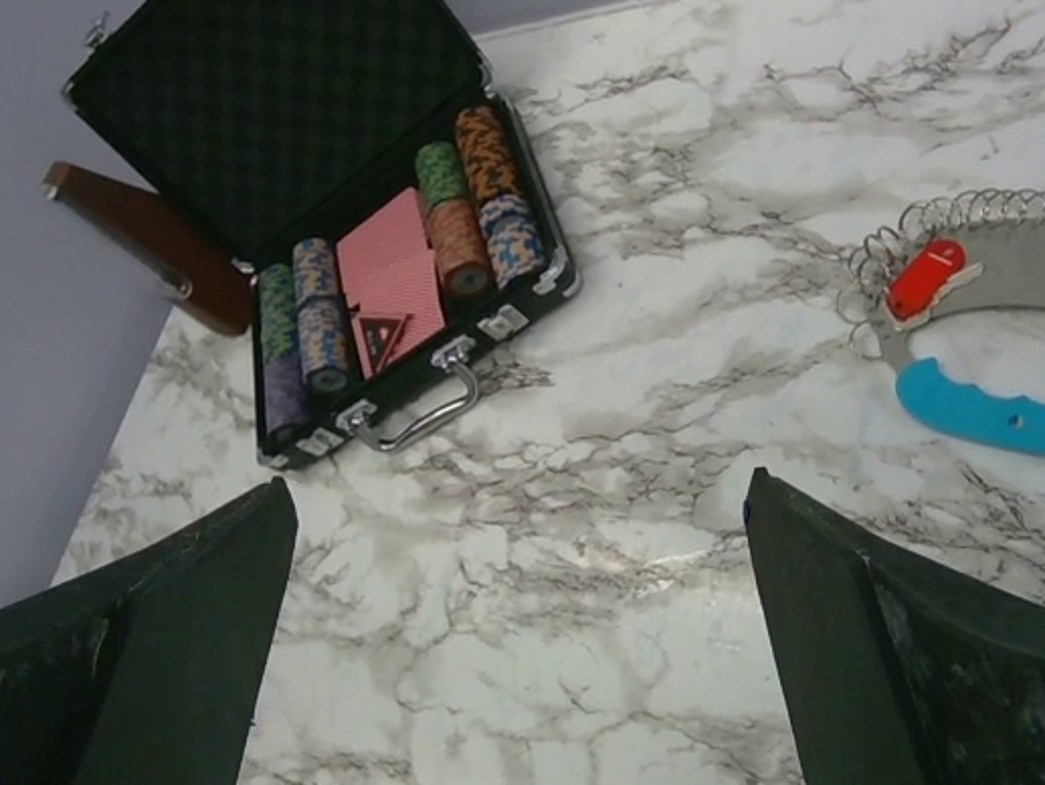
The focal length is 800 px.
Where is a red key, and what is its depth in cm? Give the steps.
Position in the image: (934, 266)
Endpoints: (892, 315), (956, 242)
Apparent span = √((956 - 892)² + (315 - 242)²) = 97 px
True span ≈ 5.1 cm
Distance = focal length × true span / apparent span = 800 × 5.1 / 97 = 42.1 cm
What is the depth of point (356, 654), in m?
0.551
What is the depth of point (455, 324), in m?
0.557
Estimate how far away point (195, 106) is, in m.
0.663
